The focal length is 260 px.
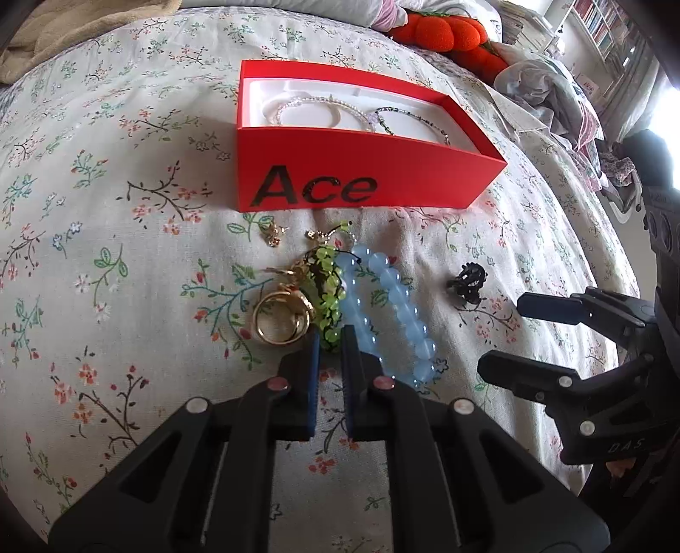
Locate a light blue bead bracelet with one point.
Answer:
[392,314]

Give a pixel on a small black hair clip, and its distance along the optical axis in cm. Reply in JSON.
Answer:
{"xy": [467, 282], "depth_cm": 14.0}

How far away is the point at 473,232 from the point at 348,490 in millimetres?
185

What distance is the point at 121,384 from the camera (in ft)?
0.261

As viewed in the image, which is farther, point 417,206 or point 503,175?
point 503,175

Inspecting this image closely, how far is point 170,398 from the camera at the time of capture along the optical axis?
85 millimetres

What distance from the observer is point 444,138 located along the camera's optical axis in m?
0.167

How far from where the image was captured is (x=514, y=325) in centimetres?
14.3

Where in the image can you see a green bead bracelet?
[330,293]

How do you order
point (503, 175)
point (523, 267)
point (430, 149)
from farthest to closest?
point (503, 175) > point (523, 267) > point (430, 149)

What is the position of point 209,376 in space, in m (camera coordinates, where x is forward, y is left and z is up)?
(0.096, 0.050, -0.046)

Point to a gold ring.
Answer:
(280, 324)

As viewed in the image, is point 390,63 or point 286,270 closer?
point 286,270

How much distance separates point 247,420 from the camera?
0.061 m

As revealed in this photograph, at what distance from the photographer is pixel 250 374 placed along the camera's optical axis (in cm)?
10.2

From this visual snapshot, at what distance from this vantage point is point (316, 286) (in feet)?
0.403

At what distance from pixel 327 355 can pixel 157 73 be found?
1.193 ft

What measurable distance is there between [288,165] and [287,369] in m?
0.090

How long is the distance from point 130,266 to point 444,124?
23.6 centimetres

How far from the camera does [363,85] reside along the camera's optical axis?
16.4 cm

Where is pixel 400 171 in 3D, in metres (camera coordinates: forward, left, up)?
(0.137, -0.041, 0.055)
